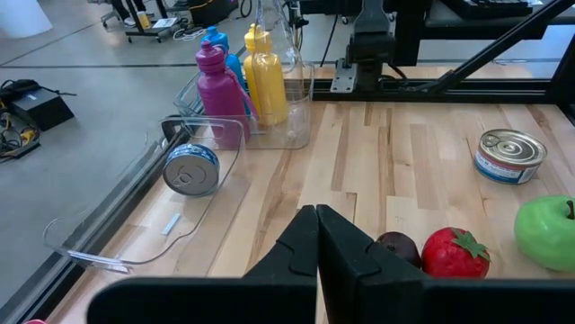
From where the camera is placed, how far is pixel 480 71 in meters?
0.669

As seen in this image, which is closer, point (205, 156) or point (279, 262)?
point (279, 262)

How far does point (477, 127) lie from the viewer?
0.539 meters

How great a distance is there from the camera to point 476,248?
300 millimetres

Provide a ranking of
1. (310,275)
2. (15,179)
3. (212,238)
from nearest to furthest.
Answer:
1. (310,275)
2. (212,238)
3. (15,179)

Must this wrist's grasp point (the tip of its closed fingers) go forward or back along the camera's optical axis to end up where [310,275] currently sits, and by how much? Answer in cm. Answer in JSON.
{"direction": "back", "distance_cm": 5.1}

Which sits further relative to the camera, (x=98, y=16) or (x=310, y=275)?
(x=98, y=16)

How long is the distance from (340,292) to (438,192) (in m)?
0.421

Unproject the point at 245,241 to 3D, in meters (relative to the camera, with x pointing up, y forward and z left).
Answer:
(-0.109, 0.412, 0.063)

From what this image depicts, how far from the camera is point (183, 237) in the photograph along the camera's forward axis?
43.0 cm

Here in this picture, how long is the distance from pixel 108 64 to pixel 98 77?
38.9 centimetres

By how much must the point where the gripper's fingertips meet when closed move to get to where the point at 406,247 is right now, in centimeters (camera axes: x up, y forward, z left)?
(-7.2, 21.2, -11.9)

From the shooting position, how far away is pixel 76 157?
217.9 cm

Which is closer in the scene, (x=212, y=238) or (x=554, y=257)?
(x=554, y=257)

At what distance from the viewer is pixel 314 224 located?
86 millimetres

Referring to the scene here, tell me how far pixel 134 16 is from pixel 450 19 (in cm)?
432.7

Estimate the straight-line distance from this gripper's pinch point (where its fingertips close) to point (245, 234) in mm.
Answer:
330

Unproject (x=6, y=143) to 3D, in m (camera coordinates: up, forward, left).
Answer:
(0.174, 2.378, 2.337)

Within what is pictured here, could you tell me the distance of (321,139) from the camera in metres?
0.570

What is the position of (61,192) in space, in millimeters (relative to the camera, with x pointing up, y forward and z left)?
(-180, 1893, 1502)

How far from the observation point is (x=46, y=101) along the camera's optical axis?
2497 millimetres

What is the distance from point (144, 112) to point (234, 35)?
1792mm

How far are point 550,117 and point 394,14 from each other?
0.490 m

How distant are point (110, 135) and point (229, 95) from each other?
227.5 cm

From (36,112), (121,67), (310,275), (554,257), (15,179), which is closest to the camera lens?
(310,275)

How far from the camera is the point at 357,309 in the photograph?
62 millimetres

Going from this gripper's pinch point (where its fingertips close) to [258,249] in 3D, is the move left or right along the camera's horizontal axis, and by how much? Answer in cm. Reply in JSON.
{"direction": "left", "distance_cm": 5.3}
